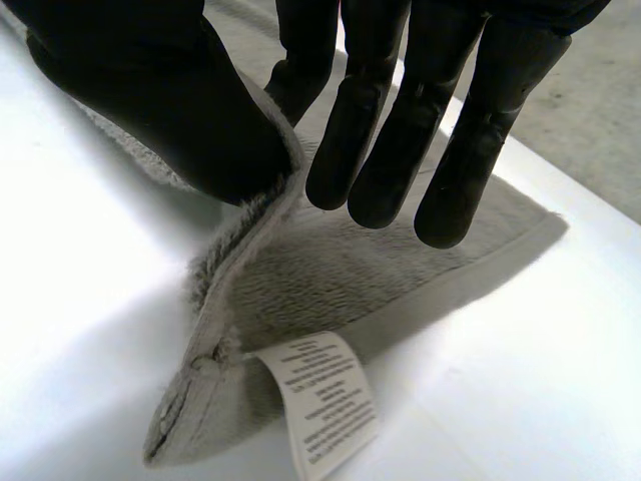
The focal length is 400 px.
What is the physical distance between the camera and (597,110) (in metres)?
0.529

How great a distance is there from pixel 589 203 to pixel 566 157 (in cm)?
9.3

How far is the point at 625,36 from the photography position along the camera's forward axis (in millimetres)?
493

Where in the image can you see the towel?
[331, 272]

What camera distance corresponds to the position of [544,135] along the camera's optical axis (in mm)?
576

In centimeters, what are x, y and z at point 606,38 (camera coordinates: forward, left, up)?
(50.4, -37.3, 25.6)

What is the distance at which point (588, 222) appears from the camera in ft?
1.515

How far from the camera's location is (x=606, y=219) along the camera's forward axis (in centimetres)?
48.8

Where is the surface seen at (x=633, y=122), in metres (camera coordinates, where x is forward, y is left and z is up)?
(0.509, -0.412, 0.149)

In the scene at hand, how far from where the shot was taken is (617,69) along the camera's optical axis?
506 millimetres

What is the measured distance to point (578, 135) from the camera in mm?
550

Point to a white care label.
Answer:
(321, 402)

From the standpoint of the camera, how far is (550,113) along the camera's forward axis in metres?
0.565
